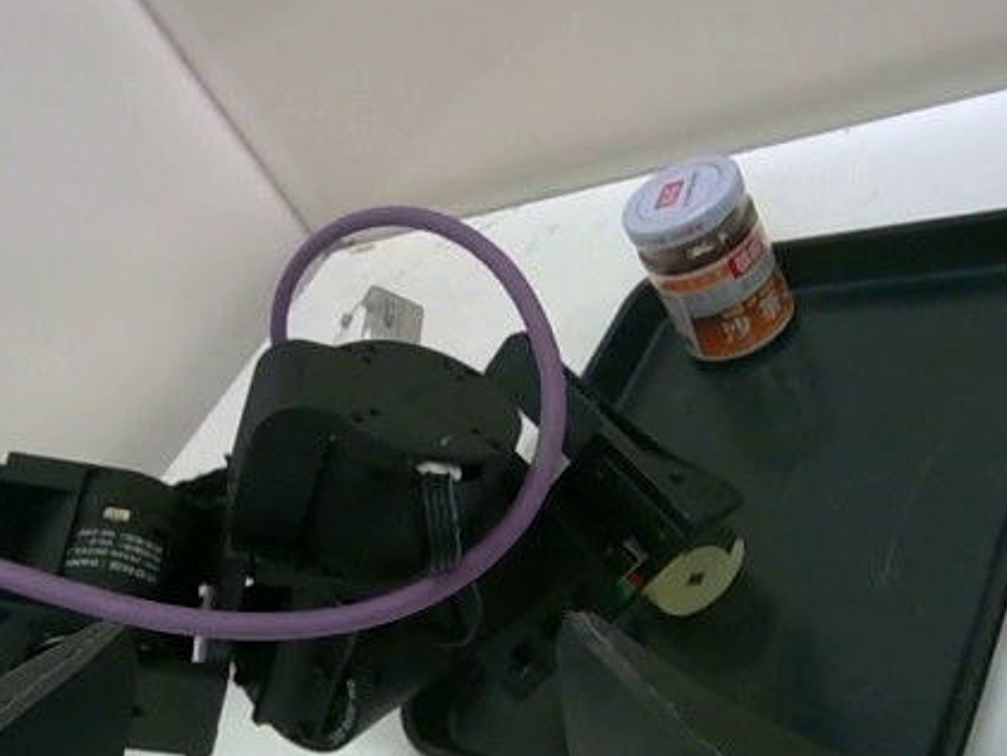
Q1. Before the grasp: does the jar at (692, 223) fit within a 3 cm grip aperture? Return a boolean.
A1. false

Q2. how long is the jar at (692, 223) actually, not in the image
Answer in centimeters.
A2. 10.6 cm

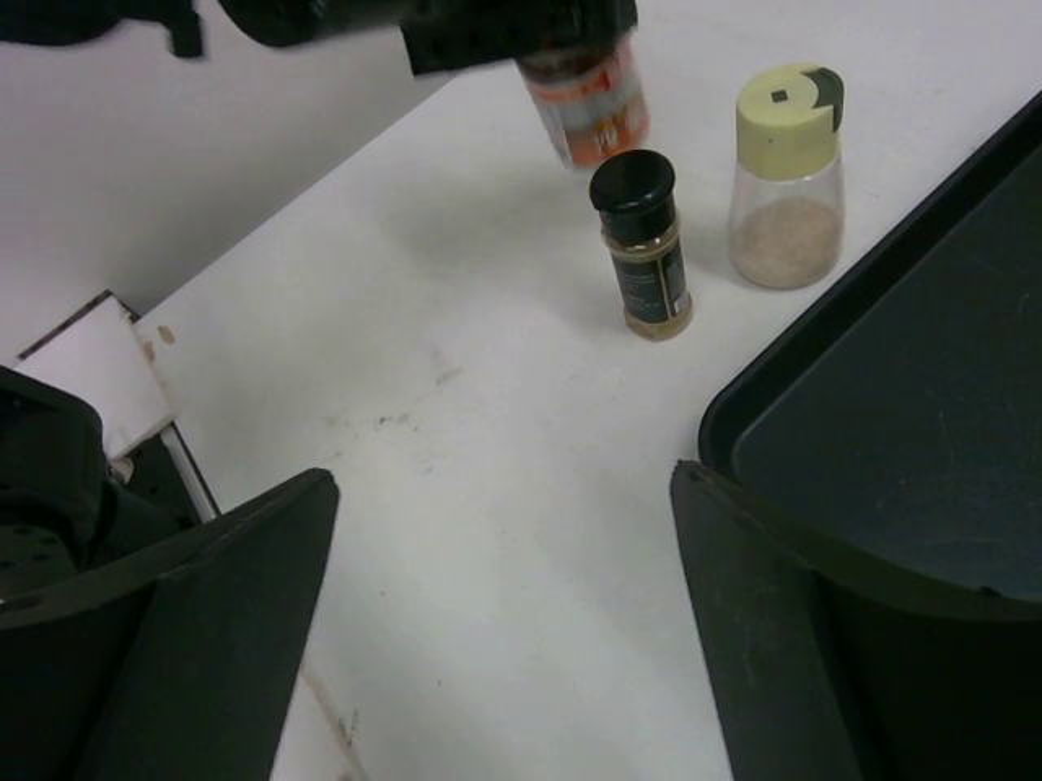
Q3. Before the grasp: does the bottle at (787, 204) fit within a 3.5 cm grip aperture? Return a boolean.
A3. false

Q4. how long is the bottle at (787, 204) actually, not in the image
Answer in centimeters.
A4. 11.5 cm

